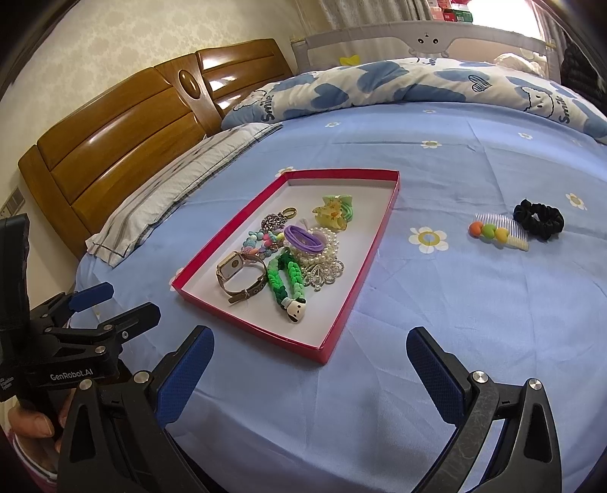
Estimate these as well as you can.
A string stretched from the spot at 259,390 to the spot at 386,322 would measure 121 mm.
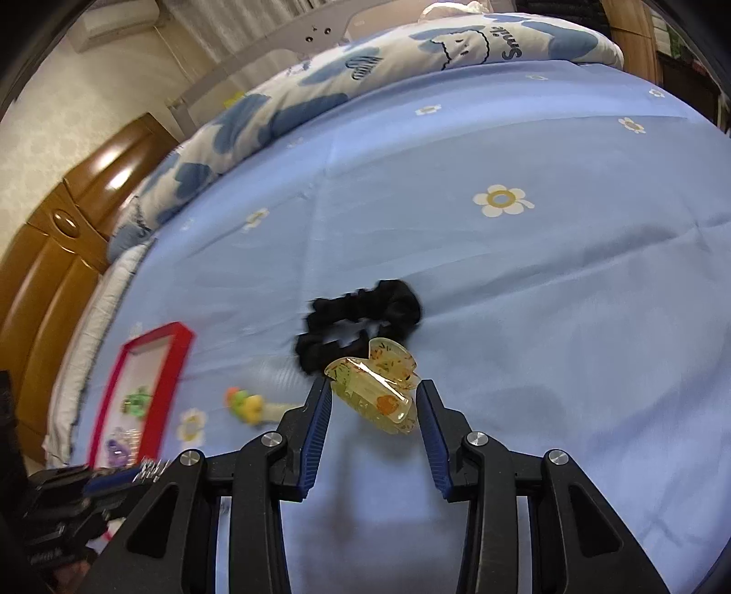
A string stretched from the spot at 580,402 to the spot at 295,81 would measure 896 mm.
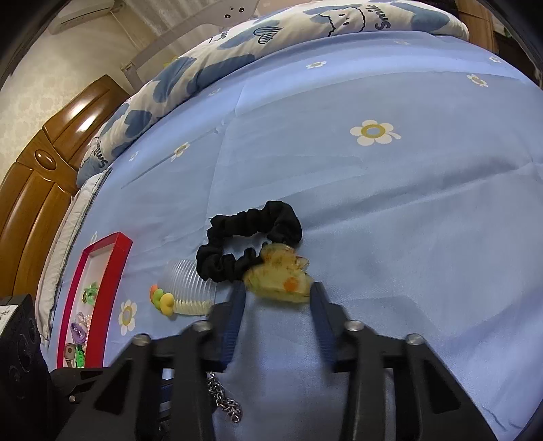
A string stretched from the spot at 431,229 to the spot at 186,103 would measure 795 mm.
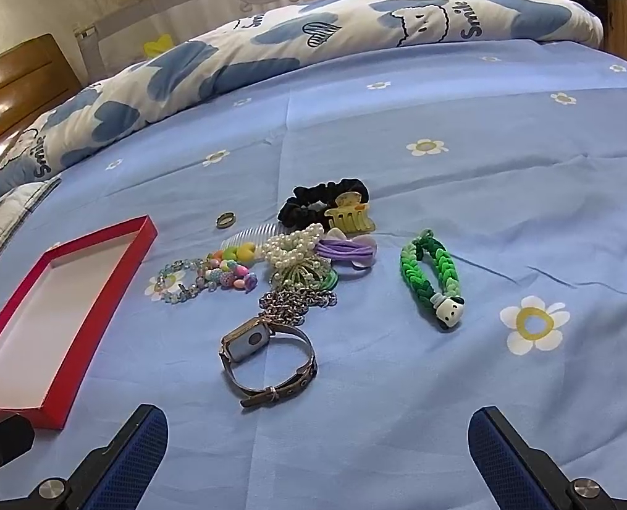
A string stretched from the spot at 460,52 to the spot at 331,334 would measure 876 mm.
